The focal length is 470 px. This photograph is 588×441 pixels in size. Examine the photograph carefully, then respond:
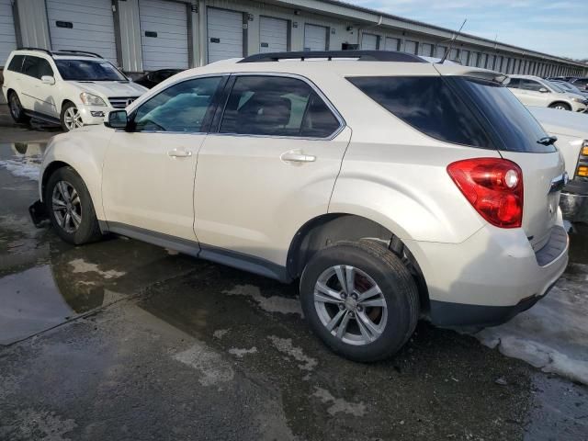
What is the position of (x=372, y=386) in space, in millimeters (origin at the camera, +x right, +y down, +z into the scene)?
(443, 935, 2639)

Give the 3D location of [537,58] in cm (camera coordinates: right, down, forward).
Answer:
(2979, -1988, 5738)

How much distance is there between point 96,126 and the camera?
4.27 m

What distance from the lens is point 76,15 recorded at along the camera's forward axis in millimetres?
16266

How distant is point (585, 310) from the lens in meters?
3.65

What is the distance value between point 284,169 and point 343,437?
1557mm

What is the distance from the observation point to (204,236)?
3.47 metres

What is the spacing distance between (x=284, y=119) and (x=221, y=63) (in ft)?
2.86

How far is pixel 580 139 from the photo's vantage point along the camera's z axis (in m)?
4.83

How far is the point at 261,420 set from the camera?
2.35m

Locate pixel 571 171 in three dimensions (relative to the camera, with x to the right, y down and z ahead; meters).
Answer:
(2.87, -0.51, 4.84)

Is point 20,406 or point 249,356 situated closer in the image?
point 20,406

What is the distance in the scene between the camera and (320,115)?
2.92 m

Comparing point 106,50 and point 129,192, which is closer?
point 129,192

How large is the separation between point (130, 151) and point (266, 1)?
66.6 feet

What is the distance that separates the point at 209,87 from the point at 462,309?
2.35 m

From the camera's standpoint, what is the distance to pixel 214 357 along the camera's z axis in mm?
2850

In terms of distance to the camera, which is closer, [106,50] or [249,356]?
[249,356]

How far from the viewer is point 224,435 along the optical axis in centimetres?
224

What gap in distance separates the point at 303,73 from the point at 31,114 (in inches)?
439

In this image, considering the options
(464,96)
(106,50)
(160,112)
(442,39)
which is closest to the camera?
(464,96)

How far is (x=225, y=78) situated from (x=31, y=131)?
10.3 meters

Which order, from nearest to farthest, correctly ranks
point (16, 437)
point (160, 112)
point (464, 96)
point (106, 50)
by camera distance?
point (16, 437), point (464, 96), point (160, 112), point (106, 50)
